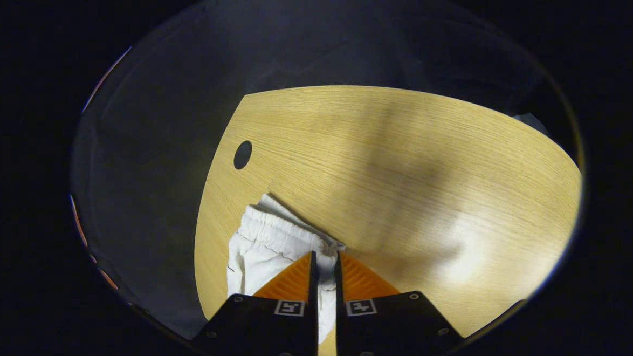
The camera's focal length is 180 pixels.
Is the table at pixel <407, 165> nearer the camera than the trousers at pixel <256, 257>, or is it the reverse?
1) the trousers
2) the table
2)

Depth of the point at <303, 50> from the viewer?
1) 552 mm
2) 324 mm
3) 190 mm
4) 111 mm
2)

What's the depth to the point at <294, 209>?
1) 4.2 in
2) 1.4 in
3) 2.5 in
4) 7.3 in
4)

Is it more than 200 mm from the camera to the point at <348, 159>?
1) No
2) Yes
1)

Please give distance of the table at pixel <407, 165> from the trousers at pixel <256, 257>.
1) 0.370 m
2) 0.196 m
2)

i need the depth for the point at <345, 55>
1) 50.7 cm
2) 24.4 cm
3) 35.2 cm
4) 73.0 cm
3)

